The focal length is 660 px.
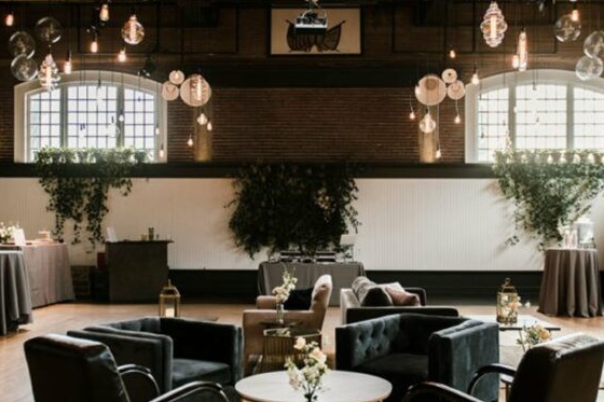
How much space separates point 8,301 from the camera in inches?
316

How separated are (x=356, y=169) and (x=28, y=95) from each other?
21.1ft

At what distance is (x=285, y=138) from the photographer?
40.7ft

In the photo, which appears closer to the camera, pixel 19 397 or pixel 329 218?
pixel 19 397

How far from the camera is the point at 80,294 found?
12.1m

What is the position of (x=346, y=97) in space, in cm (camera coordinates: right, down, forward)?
(84, -193, 1244)

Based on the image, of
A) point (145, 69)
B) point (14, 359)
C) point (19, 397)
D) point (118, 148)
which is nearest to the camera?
point (19, 397)

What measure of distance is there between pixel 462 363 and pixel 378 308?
1128 millimetres

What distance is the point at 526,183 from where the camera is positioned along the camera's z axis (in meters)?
12.1

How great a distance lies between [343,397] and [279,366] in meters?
2.10

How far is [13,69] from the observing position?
18.9 ft

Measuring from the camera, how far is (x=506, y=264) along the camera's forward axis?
12.2 metres

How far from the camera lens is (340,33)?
12284 millimetres

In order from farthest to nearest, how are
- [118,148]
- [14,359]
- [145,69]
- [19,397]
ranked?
[118,148], [145,69], [14,359], [19,397]

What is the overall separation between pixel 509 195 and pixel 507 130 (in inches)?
48.5

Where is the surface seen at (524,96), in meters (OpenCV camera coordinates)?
(4.20, -1.96, 12.48)

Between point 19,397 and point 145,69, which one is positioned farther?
point 145,69

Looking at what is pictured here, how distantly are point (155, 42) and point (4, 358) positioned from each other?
7.40 m

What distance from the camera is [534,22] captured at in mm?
12270

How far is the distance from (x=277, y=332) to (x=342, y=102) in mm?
7888

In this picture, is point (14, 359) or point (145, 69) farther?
point (145, 69)

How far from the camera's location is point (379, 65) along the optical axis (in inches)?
487

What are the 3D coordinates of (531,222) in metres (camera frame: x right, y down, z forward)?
(4.25, 0.41, 12.15)
